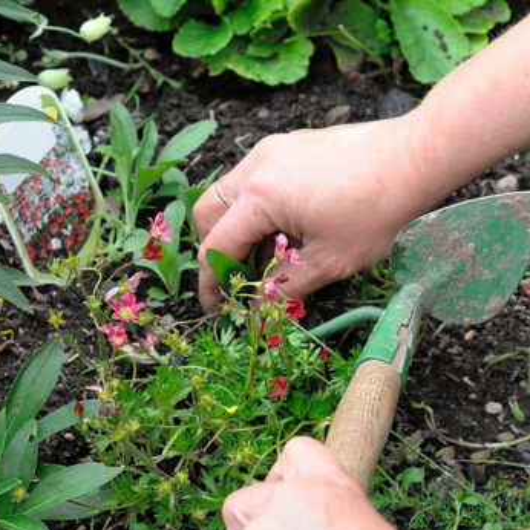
Report the point-to-point distance between the white plastic plant tag @ 42,196 and the wooden trowel handle @ 365,418.
a. 0.090 m b. 0.139 m c. 0.214 m
c. 0.214 m

Who is nearer to the camera, the white plastic plant tag or the wooden trowel handle?
a. the white plastic plant tag b. the wooden trowel handle
b. the wooden trowel handle

Tell me: the garden trowel or the point at 310,25, which is nearer the camera?
a. the point at 310,25 b. the garden trowel
b. the garden trowel

Now find how far the point at 441,411 is from the garden trowel @ 443,290.
a. 0.034 m b. 0.066 m c. 0.018 m d. 0.009 m
b. 0.066 m

I'm trying to figure out if the point at 441,8 or the point at 441,411 is closer to the camera. Which?
a. the point at 441,411 b. the point at 441,8
a. the point at 441,411

I want to know how far the point at 259,395 is from the camera.
a. 0.584 m b. 0.338 m c. 0.196 m d. 0.113 m
a. 0.584 m

What's the distance between the point at 310,25 and the point at 441,8?
a. 0.077 m b. 0.155 m
a. 0.077 m

